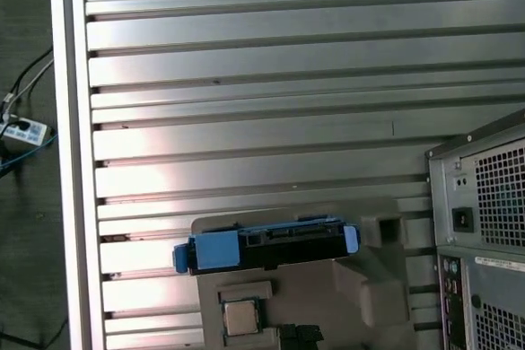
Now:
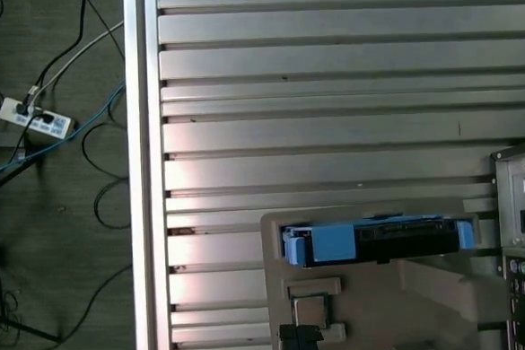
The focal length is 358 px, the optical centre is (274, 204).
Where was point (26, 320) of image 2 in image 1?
[7, 328]
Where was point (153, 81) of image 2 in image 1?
[82, 88]
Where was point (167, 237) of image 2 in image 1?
[100, 244]
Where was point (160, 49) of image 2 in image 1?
[89, 56]
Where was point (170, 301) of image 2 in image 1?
[104, 309]
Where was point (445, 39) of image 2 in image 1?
[378, 37]
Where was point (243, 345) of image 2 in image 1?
out of view
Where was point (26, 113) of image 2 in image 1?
[1, 121]
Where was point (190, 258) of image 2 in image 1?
[125, 264]
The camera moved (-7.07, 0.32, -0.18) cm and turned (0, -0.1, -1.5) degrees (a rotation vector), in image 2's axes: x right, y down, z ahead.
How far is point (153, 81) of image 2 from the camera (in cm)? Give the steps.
Same point in image 1: (82, 88)
Lens distortion: small
With the camera's turn undone = (82, 88) rotated by (0, 0.1, 1.5) degrees = (86, 83)
Parallax in x = 86 - 153 = -67 px
Pixels from centre = 86 - 274 = -188 px
Depth = (focal length · move right - pixels from centre · move ahead) / parallax = (358 · (-7.07) - (-188) · (-0.18)) / (-67) = (-2531.06 - 33.84) / (-67) = -2564.9 / (-67) = 38.3 cm
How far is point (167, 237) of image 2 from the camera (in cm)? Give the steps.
Same point in image 1: (100, 244)
Lens distortion: small
With the camera's turn undone = (100, 244) rotated by (0, 0.1, 1.5) degrees = (100, 239)
Parallax in x = 100 - 167 = -67 px
Pixels from centre = 100 - 274 = -174 px
Depth = (focal length · move right - pixels from centre · move ahead) / parallax = (358 · (-7.07) - (-174) · (-0.18)) / (-67) = (-2531.06 - 31.32) / (-67) = -2562.38 / (-67) = 38.2 cm
